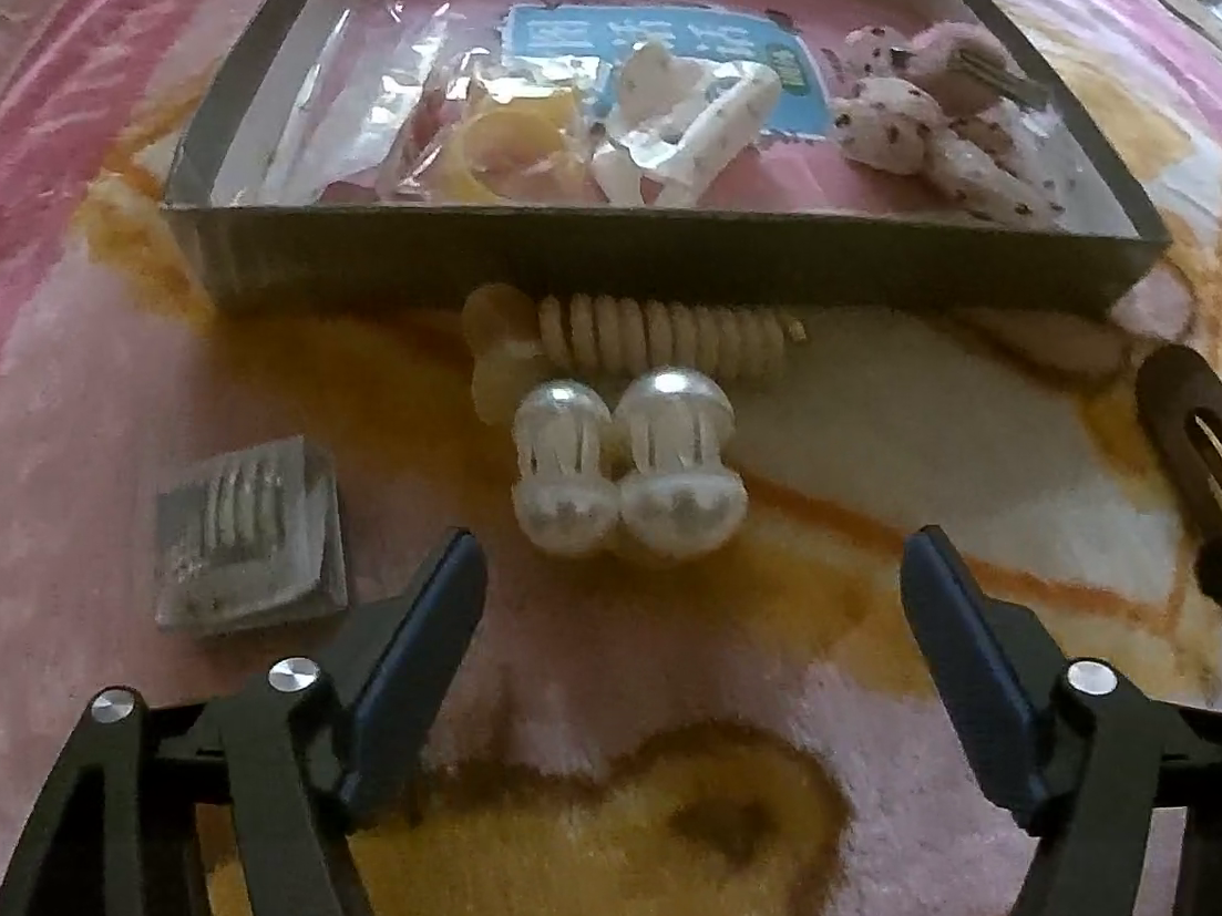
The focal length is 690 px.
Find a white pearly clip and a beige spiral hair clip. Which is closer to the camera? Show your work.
White pearly clip: pixel (680, 495), depth ~ 12.1 cm
Beige spiral hair clip: pixel (521, 340), depth ~ 15.0 cm
Depths: 12.1 < 15.0
Answer: white pearly clip
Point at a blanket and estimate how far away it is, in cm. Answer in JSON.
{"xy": [699, 851], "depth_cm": 10.5}
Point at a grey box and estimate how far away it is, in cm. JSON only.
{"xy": [256, 255], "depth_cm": 13.5}
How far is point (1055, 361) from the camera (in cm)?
19.9
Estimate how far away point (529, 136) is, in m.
0.179
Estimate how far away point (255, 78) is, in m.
0.167
